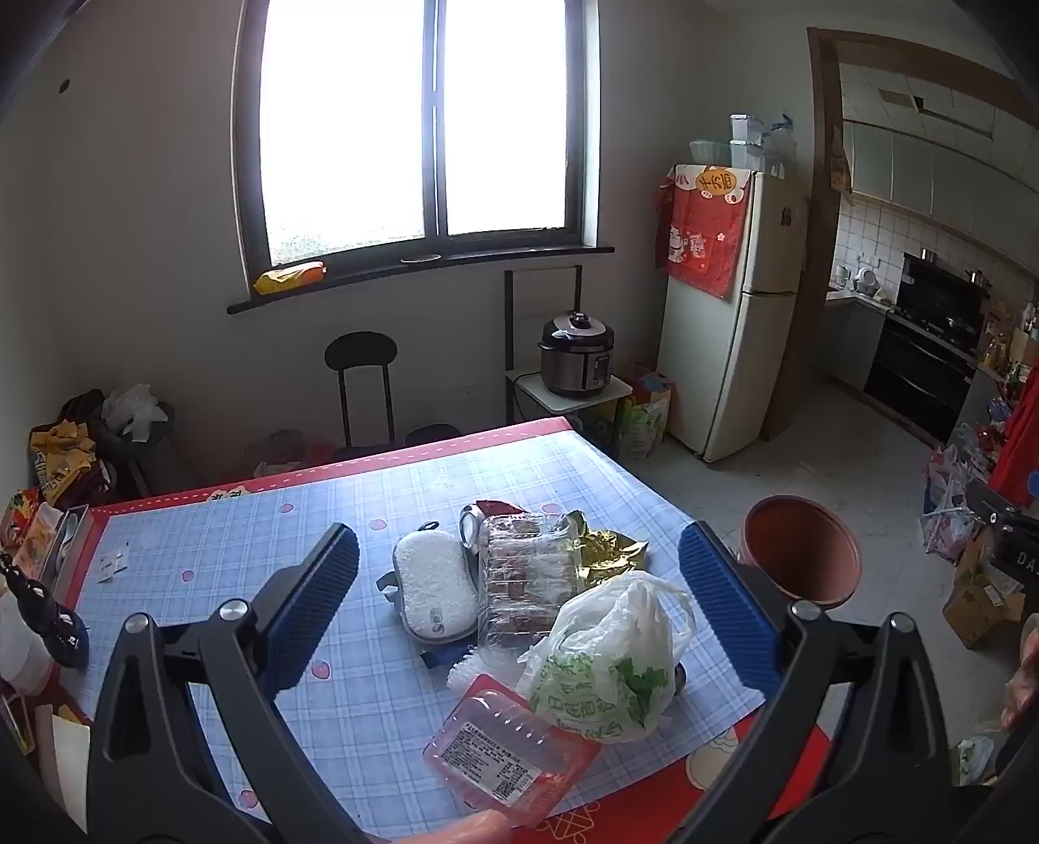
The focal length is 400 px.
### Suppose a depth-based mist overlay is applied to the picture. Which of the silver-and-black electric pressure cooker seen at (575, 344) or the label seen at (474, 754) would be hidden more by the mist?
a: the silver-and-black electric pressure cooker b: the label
a

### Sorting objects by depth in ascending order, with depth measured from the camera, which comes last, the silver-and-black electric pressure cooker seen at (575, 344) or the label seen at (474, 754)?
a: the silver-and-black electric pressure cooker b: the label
a

